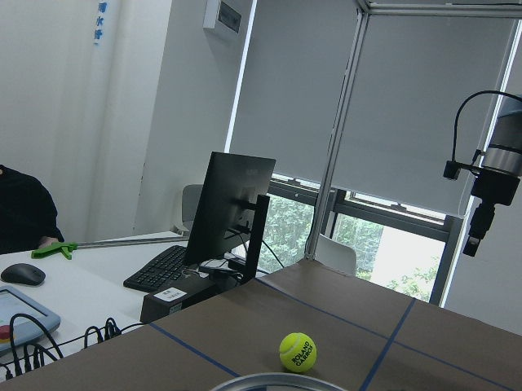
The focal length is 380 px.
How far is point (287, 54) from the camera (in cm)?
276.7
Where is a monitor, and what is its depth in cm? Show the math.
Location: (236, 182)
Endpoints: (221, 256), (240, 154)
Size in the image = √((240 − 221)² + (256 − 154)²) = 104 px
Real size ≈ 32.8 cm
Depth = focal length × real size / size in the image = 380 × 32.8 / 104 = 119.8 cm
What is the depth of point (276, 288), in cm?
106.7
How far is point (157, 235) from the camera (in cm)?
167.8
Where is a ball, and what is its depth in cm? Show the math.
Location: (298, 350)
Endpoints: (279, 352), (316, 352)
Size in the image = 316 − 279 = 37 px
Real size ≈ 6.8 cm
Depth = focal length × real size / size in the image = 380 × 6.8 / 37 = 69.8 cm
